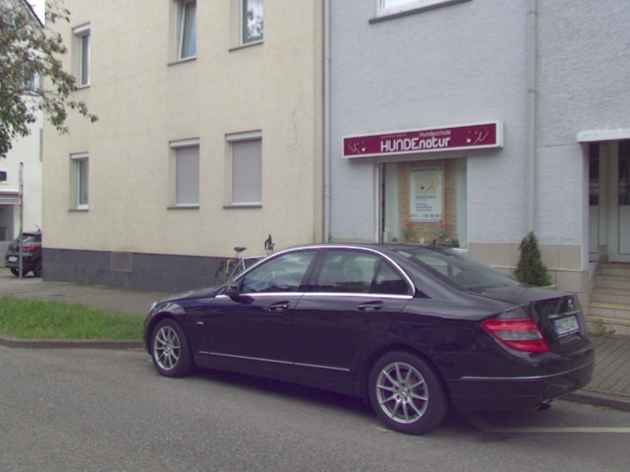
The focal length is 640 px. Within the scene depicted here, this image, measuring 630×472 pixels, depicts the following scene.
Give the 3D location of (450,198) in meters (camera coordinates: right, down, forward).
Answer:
(2.04, -0.57, 9.97)

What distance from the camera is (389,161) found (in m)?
10.6

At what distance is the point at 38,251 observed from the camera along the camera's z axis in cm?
1794

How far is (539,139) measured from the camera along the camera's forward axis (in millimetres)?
8840

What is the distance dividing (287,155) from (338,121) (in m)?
1.04

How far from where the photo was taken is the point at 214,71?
1205 centimetres

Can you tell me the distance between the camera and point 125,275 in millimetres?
13830

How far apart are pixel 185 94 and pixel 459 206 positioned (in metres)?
5.94

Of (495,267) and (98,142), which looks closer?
(495,267)

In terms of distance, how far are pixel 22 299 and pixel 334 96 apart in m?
6.32

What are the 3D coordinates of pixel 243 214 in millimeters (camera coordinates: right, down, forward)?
(-1327, -387, 11694)

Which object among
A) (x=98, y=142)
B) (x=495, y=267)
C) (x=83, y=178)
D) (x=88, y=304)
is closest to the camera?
(x=495, y=267)

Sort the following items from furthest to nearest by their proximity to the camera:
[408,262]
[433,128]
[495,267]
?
[433,128] > [495,267] > [408,262]

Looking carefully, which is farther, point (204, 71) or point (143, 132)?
point (143, 132)

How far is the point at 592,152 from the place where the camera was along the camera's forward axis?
8.78m

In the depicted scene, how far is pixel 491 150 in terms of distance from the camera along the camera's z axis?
30.3 ft

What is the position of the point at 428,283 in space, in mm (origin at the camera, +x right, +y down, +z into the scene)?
(857, 349, 5027)

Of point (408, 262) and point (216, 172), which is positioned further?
point (216, 172)

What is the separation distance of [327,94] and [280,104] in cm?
87

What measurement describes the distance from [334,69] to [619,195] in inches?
185

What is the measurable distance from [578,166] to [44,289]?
10275mm

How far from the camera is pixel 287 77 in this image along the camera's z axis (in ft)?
36.2

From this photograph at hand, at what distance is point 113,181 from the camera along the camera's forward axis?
46.1ft
